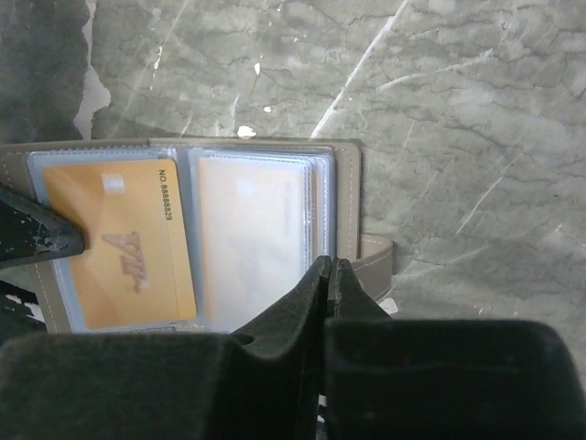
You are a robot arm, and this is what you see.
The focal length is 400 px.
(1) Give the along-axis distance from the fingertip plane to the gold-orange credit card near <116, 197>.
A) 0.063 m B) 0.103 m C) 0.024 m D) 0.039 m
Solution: D
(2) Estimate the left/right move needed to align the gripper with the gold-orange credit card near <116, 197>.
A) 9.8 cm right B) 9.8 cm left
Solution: B
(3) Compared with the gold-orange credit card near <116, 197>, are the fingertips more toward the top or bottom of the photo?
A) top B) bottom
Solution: B
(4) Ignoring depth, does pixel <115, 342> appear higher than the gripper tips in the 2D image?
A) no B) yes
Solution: A
